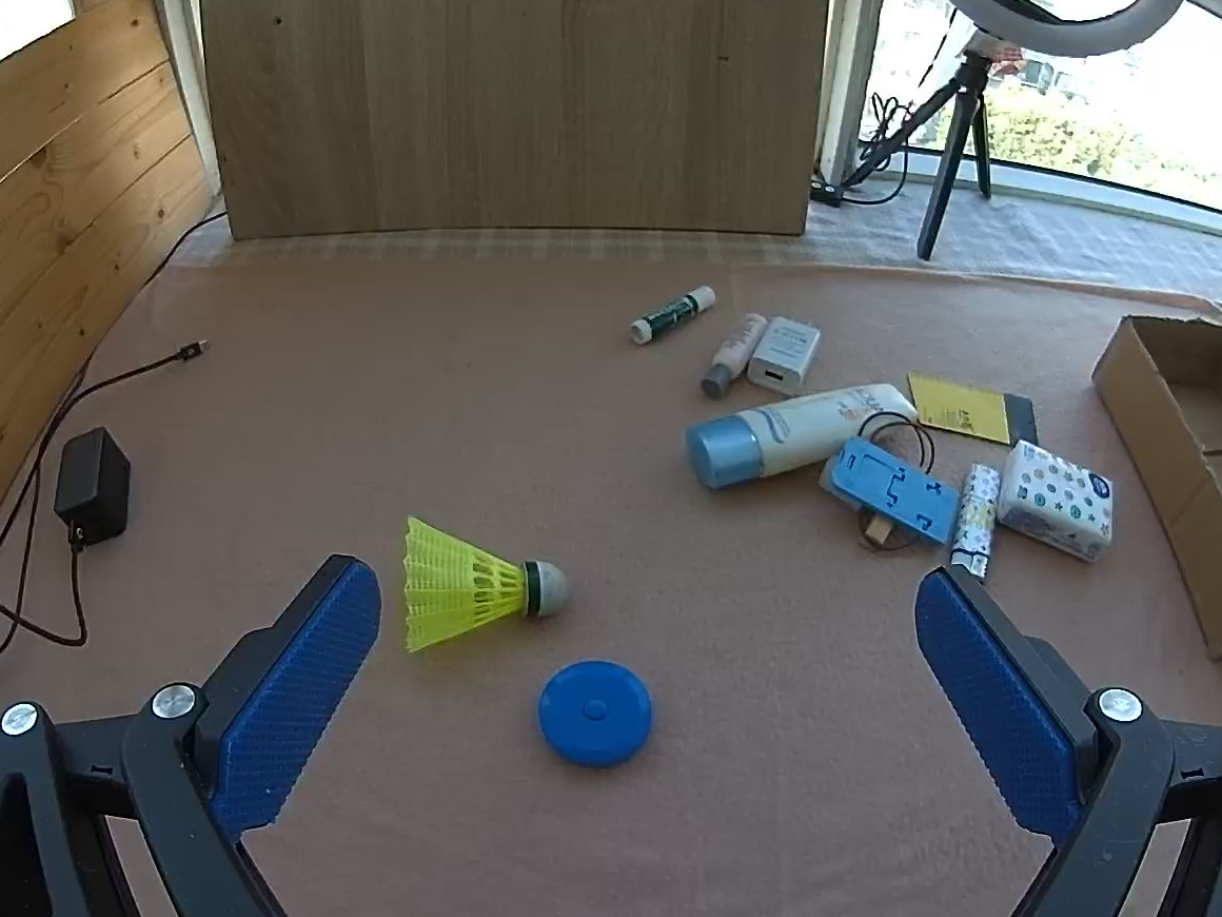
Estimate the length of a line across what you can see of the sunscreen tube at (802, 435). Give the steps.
Physical span ≈ 3.9 cm
Edges: (793, 398), (810, 462)
Span in pixels = √((810 - 793)² + (462 - 398)²) = 66 px
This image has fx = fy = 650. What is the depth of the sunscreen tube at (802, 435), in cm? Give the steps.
Depth = focal length · physical span / span in pixels = 650 · 3.9 / 66 = 38.4 cm
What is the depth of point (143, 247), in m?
0.488
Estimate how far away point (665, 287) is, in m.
0.496
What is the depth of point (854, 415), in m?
0.368
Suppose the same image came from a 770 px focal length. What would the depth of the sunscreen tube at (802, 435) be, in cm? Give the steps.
Depth = focal length · physical span / span in pixels = 770 · 3.9 / 66 = 45.5 cm
